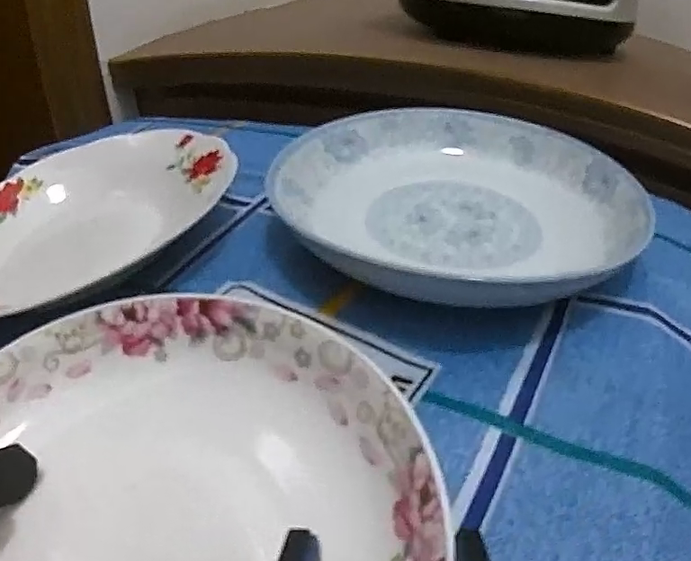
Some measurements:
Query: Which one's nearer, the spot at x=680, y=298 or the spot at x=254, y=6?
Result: spot at x=680, y=298
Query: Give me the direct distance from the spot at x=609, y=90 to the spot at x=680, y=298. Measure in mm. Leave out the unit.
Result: 182
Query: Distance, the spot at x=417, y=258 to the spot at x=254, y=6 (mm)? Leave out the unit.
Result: 561
